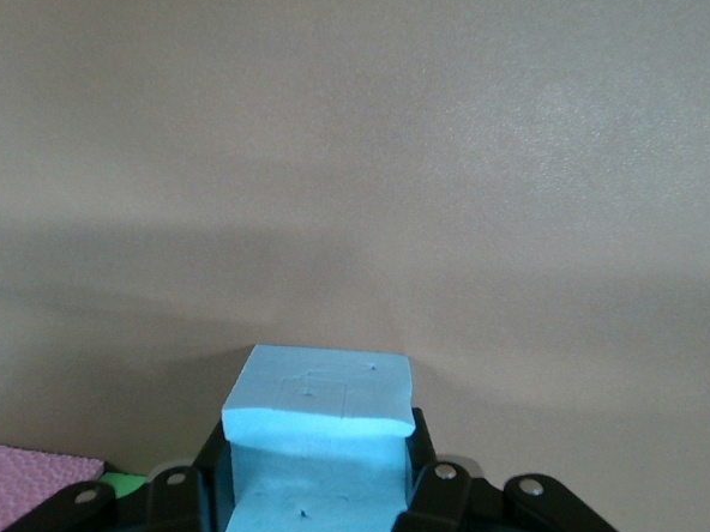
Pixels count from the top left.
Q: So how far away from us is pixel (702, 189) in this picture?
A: Around 178 millimeters.
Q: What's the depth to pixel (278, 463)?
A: Around 131 millimeters.
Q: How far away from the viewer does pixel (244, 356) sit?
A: Around 187 millimeters.
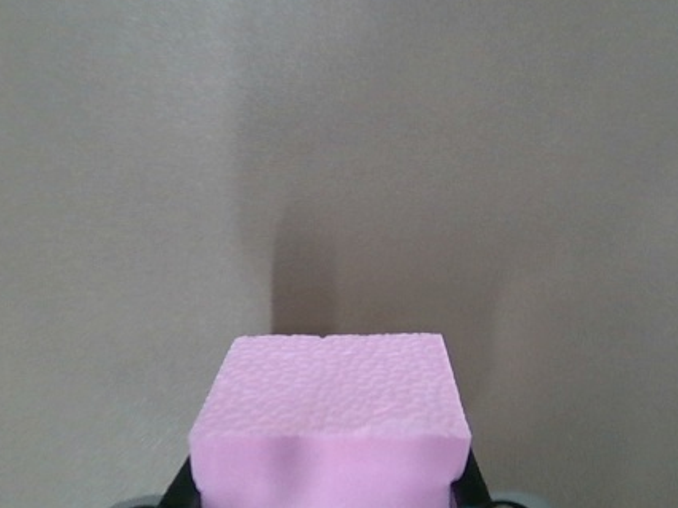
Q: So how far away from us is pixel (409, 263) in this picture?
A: Around 206 millimeters.
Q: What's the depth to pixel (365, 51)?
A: Around 193 millimeters.
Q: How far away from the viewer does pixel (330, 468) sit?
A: Around 130 millimeters.
